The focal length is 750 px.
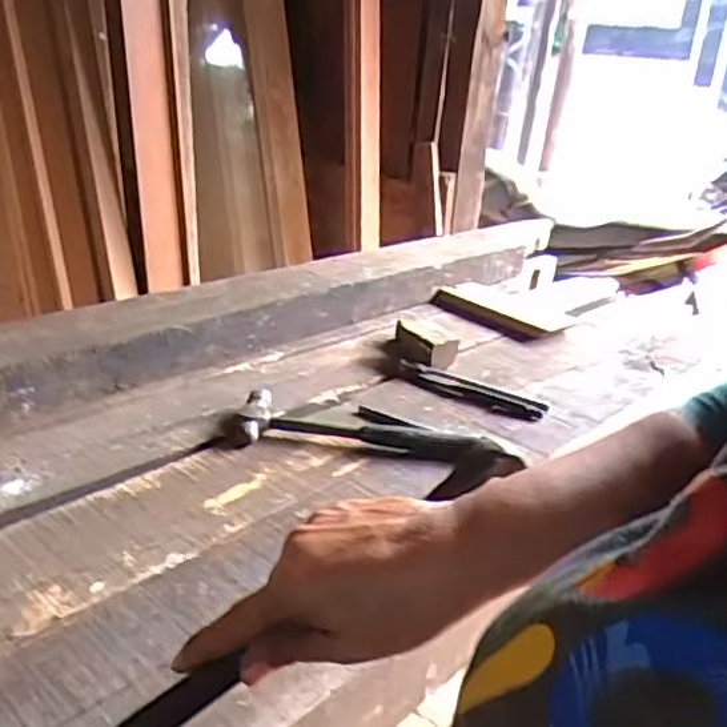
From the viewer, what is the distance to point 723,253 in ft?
7.969

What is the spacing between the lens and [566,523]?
35.2 cm

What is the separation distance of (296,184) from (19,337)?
95.4 cm

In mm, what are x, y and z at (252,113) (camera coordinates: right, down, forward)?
(-240, -539, 1615)

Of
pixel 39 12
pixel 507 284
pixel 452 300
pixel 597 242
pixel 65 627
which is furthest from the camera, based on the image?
pixel 597 242

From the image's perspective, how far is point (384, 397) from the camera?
1019 mm

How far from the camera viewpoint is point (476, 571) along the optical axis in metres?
0.344

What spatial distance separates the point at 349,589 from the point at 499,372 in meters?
0.823

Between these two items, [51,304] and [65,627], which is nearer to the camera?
[65,627]

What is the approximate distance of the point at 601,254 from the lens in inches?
91.64

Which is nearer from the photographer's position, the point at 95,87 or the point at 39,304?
the point at 95,87

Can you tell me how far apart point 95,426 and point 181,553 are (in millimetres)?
255

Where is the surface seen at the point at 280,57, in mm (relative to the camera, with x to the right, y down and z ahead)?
(-169, -622, 1523)

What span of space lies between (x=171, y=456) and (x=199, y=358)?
0.209 metres

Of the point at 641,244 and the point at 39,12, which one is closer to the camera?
the point at 39,12

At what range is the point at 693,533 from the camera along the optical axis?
0.220 metres

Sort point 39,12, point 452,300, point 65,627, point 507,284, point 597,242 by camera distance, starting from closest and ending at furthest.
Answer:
point 65,627 → point 39,12 → point 452,300 → point 507,284 → point 597,242

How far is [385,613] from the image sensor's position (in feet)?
1.124

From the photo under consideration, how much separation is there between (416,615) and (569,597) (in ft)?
0.362

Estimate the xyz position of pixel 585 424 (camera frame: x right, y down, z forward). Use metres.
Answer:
(0.298, 0.081, 1.006)

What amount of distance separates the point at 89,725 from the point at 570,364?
894mm

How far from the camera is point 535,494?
0.362 m

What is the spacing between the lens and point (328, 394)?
3.334ft
